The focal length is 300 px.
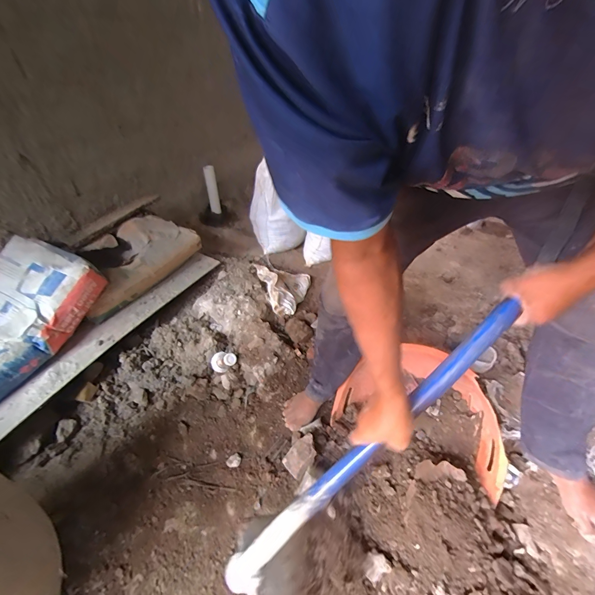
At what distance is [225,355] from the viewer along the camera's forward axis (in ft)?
3.201

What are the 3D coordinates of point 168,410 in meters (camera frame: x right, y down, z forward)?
(-0.408, 0.358, 0.949)

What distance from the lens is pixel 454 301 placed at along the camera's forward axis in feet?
4.217

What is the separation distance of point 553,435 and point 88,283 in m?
1.314

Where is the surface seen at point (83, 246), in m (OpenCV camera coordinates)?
(-0.813, -0.192, 1.137)

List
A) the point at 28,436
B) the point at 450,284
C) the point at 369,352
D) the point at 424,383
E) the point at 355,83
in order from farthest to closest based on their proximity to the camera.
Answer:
the point at 450,284, the point at 28,436, the point at 424,383, the point at 369,352, the point at 355,83

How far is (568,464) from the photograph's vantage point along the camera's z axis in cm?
66.8

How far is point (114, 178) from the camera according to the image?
4.191 ft

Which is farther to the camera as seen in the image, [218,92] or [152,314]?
[218,92]

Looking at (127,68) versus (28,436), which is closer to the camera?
(28,436)

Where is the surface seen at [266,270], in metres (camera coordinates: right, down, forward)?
(-0.141, -0.122, 1.372)

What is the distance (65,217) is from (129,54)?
0.654 metres

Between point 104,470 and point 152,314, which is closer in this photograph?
point 104,470

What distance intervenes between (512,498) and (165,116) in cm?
185.0

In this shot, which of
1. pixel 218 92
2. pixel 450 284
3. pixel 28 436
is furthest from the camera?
pixel 218 92

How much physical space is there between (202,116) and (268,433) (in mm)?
1536

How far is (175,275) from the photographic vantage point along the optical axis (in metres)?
1.248

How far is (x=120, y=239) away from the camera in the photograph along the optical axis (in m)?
1.231

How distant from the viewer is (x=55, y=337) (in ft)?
2.974

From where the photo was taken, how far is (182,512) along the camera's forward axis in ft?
2.438

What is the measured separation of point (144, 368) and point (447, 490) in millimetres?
929

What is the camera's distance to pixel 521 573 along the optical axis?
0.625m

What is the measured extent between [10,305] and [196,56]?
1.305m
